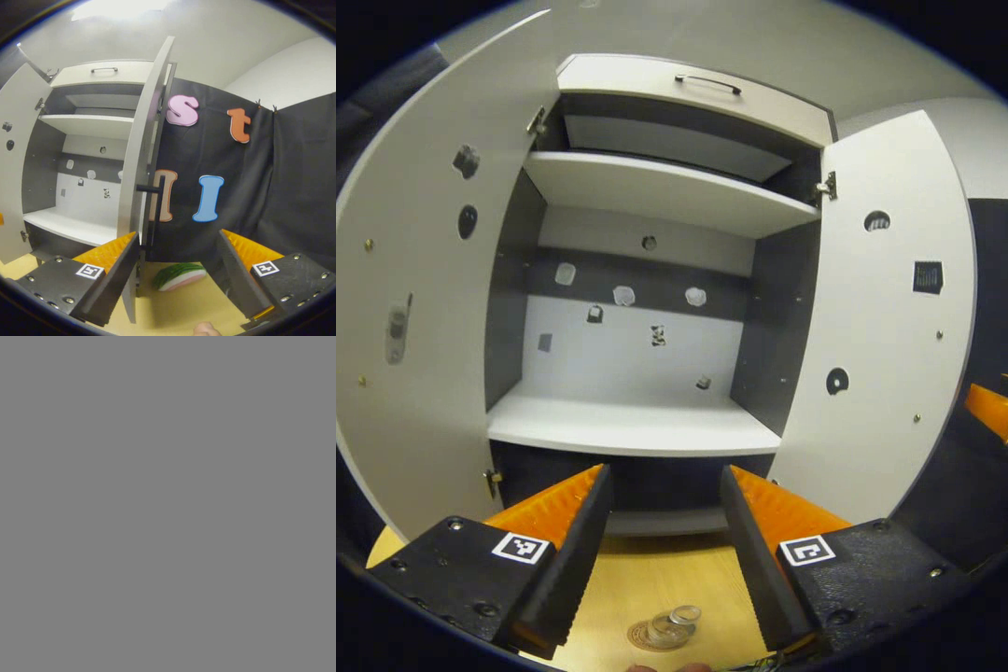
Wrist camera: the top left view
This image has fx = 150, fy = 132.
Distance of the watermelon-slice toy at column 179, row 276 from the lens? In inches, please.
Estimated at 23.0 inches.
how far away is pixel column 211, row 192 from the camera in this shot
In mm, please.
It's roughly 745 millimetres from the lens.
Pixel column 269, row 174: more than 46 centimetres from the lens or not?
yep
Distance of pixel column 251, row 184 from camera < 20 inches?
nope
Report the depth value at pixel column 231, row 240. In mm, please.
The depth is 114 millimetres.
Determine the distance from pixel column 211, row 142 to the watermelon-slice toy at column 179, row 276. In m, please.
Roughly 0.830 metres in a straight line.
